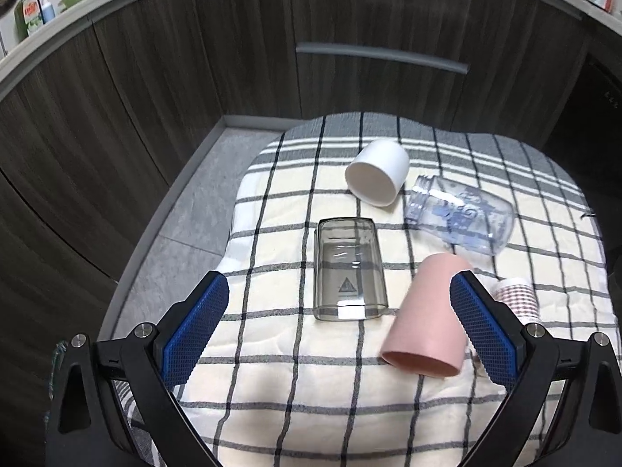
Prompt: After mirroring the image left-to-right, is the pink cup near (x=427, y=340) on the right or left side?
Response: left

Prompt: If the photo were flipped upside down, which of the white cup near (x=375, y=176) or the pink cup near (x=427, y=340) would end up nearer the top edge?
Response: the pink cup

